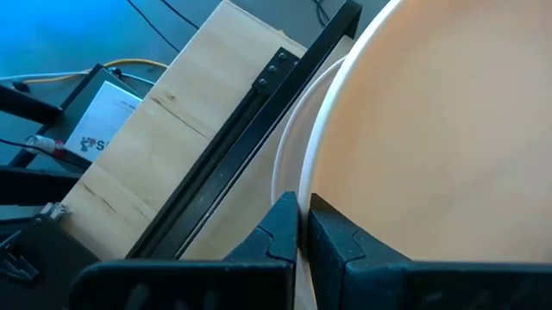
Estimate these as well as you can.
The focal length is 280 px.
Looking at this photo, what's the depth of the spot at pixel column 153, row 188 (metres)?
0.336 meters.
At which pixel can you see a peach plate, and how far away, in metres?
column 431, row 129, 0.126 meters
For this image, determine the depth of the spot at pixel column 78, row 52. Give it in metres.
1.289 meters.
